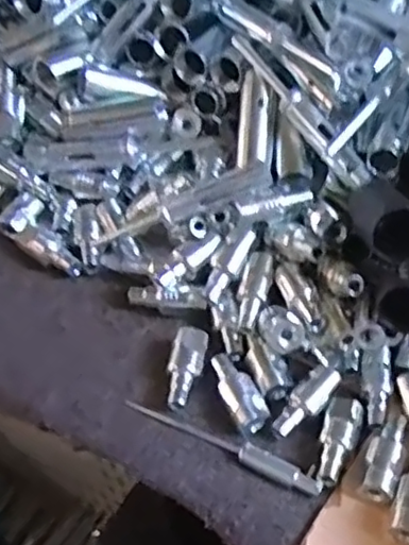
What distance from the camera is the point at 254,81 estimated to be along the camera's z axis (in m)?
0.475

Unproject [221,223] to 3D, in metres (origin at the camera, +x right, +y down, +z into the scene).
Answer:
(0.013, -0.030, 0.451)

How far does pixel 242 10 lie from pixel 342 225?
7.92 inches

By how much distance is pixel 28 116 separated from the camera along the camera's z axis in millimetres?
532

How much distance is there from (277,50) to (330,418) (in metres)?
0.250

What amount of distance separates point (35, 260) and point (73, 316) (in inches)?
2.47

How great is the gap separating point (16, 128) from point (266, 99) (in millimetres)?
183

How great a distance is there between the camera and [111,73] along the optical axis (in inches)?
20.40

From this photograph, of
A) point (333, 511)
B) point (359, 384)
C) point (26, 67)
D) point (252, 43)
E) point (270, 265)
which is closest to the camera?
point (333, 511)

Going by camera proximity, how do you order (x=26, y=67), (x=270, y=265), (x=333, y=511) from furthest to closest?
1. (x=26, y=67)
2. (x=270, y=265)
3. (x=333, y=511)

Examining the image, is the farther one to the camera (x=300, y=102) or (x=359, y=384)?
(x=300, y=102)

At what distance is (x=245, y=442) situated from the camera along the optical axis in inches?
15.16

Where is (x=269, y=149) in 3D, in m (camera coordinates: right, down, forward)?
(0.045, -0.081, 0.464)

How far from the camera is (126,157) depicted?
1.640 ft

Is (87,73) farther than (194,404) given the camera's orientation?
Yes

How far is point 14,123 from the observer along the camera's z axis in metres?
0.524

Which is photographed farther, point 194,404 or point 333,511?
point 194,404

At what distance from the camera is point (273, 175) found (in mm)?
456

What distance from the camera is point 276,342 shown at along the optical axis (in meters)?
0.400

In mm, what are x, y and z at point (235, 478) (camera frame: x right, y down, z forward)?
(18, 120, 380)

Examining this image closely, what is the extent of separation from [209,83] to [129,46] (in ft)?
0.242

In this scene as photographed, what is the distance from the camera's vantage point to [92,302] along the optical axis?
0.469m

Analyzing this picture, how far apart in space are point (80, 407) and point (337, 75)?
258 mm
